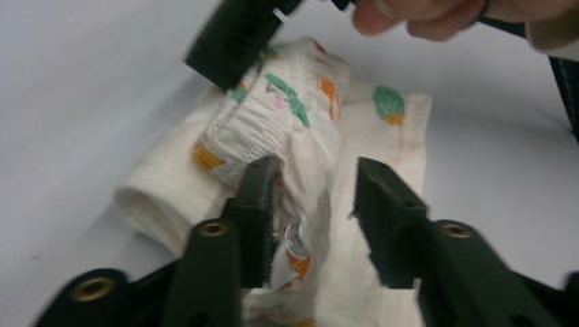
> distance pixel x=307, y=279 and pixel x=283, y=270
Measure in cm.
1.0 centimetres.
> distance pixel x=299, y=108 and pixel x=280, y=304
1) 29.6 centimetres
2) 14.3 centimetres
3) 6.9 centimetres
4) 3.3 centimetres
3
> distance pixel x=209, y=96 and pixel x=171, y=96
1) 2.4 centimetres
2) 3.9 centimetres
2
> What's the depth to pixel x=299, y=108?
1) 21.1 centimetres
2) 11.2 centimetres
2
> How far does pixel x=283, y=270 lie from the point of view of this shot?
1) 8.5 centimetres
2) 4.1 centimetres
1
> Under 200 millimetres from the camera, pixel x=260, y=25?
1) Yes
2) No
1
